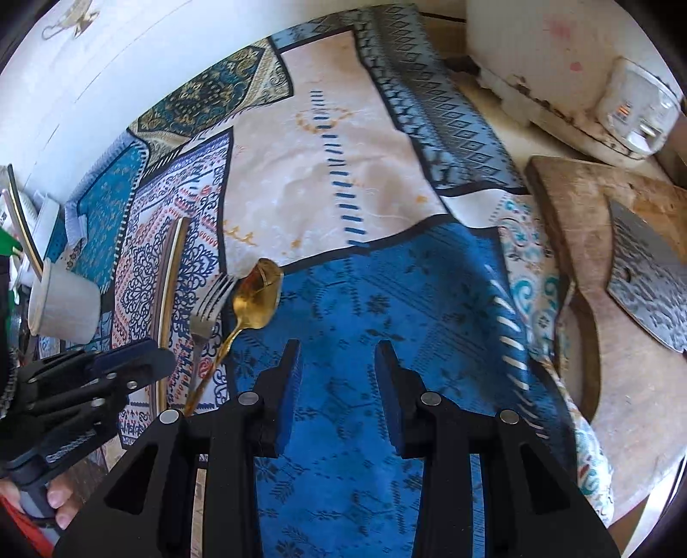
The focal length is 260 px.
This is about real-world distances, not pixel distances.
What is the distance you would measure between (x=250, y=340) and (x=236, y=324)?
0.055ft

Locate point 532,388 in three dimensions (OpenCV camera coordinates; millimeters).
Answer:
(100, 53, 99)

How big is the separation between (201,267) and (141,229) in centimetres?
13.6

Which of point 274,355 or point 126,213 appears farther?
point 126,213

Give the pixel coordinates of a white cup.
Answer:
(65, 305)

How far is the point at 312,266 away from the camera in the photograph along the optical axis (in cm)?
17.3

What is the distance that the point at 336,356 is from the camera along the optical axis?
0.500ft

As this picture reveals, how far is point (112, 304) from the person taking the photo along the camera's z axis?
0.222 m

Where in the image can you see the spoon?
(258,296)

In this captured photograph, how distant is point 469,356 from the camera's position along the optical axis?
134 mm

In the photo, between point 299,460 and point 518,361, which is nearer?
point 518,361

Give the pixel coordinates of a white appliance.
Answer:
[558,65]

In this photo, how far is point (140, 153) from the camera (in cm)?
30.0

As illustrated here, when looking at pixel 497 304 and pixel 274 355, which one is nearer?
pixel 497 304

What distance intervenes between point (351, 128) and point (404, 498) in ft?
0.907

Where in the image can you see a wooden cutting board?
[601,301]

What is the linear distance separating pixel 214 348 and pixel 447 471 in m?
0.170

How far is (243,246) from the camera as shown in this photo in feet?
0.629

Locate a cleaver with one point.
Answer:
[653, 279]

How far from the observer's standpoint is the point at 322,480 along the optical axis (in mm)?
130

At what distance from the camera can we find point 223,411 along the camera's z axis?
0.225 ft

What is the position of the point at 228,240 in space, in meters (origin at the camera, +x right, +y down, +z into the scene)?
(-0.085, -0.034, 0.196)
